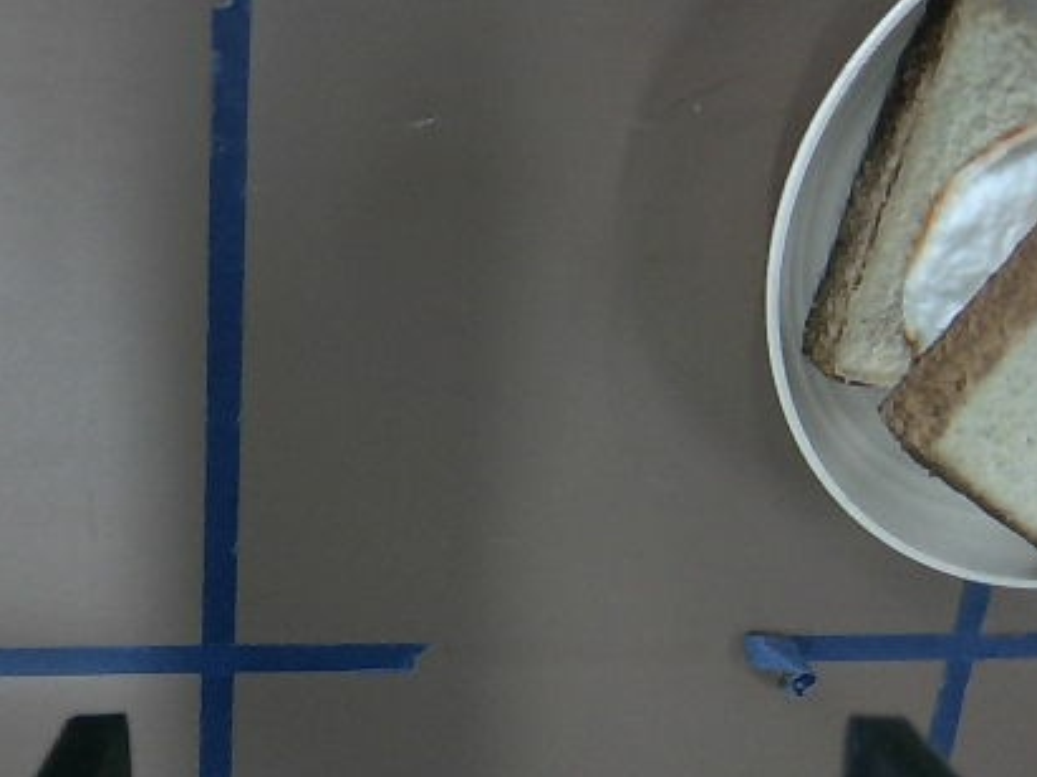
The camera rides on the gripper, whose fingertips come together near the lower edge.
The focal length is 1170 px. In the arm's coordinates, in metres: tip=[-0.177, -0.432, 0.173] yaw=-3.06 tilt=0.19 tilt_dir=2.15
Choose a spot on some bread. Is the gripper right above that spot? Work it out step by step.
Bread: at (982, 69)
Spot straight below the gripper: (376, 355)
Error right in the image ≈ 0.157 m
Error up in the image ≈ 0.076 m
Image right, in the arm's axes = (cos(yaw), sin(yaw)) = (cos(-3.06), sin(-3.06)) = (-0.997, -0.082)
Image up, in the arm's axes = (-sin(yaw), cos(yaw)) = (0.082, -0.997)
Move = error right · image right + error up · image up = 0.157 · (-0.997, -0.082) + 0.076 · (0.082, -0.997) = (-0.150, -0.089) m
New position = tip + move = (-0.177, -0.432) + (-0.150, -0.089) = (-0.327, -0.521) m
Distance to move = √((-0.150)² + (-0.089)²) = 0.174 m
Lined up (within 0.02 m)? 0.174 ≥ 0.02, so no
